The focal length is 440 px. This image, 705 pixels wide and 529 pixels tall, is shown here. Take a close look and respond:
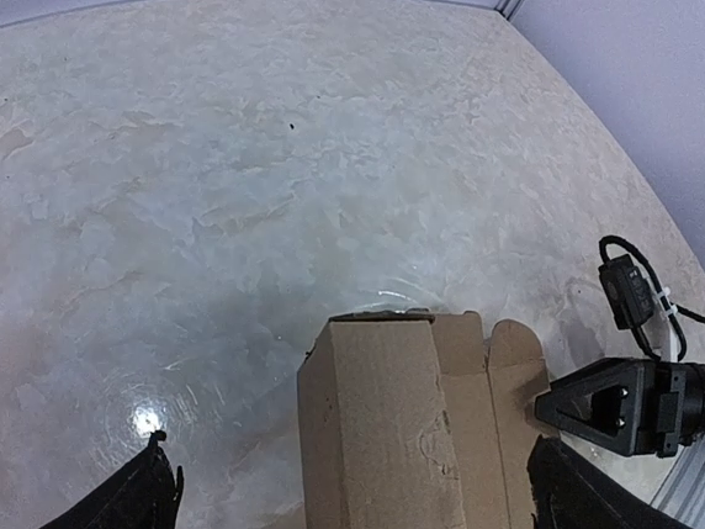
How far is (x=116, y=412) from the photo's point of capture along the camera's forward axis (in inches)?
8.42

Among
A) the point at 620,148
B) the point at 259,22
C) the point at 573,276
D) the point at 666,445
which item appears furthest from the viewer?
the point at 620,148

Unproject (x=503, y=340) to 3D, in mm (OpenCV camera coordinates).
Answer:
(113, 58, 311)

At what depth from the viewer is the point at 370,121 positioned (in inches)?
15.75

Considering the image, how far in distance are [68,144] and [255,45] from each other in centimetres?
22.0

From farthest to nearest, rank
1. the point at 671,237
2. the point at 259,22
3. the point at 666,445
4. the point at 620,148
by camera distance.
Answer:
the point at 620,148, the point at 671,237, the point at 259,22, the point at 666,445

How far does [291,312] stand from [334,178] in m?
0.12

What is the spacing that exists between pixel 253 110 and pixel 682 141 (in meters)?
0.66

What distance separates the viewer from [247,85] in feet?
1.22

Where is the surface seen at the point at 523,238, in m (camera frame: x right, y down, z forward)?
(0.162, -0.024, 0.393)

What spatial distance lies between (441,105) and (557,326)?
0.870ft

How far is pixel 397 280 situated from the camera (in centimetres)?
32.2

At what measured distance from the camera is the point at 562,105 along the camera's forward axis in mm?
575

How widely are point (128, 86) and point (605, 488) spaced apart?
1.342ft

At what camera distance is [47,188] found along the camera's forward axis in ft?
0.85

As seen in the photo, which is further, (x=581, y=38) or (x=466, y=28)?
(x=581, y=38)

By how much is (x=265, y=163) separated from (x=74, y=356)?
0.20 metres

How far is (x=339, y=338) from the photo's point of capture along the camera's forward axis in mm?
185

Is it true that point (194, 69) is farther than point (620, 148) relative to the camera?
No

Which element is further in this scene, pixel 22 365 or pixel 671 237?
pixel 671 237

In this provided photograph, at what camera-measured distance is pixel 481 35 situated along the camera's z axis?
602mm

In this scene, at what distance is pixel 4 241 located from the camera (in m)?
0.23

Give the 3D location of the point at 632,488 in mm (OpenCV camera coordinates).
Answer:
(251, 202, 297)
